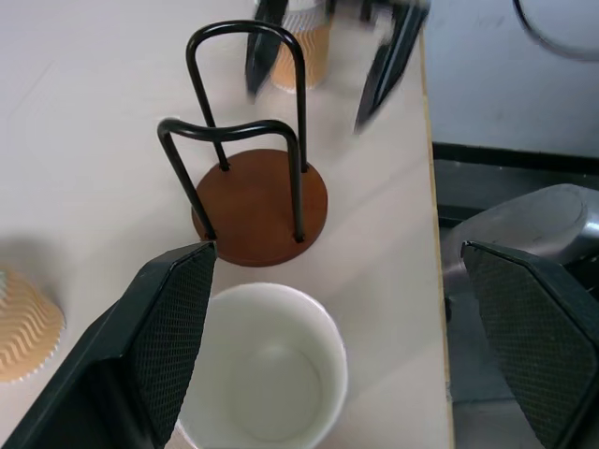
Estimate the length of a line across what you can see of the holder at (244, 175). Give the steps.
Actual span ≈ 14.9 cm
Opposite edges: (218, 22), (260, 266)
Span in pixels = sqrt((260 - 218)^2 + (266 - 22)^2) = 248 px
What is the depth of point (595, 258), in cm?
32.9
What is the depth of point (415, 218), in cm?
27.4
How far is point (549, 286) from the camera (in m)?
0.071
